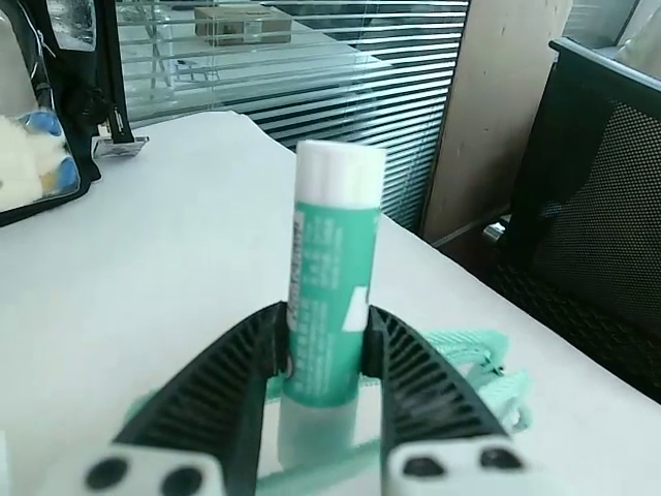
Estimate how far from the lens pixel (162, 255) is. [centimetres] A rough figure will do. Approximately 44 cm.
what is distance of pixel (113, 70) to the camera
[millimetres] 461 mm.
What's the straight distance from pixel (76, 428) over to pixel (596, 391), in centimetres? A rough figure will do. Approximately 40 cm.
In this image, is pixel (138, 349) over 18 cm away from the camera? yes
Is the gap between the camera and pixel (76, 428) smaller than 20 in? yes
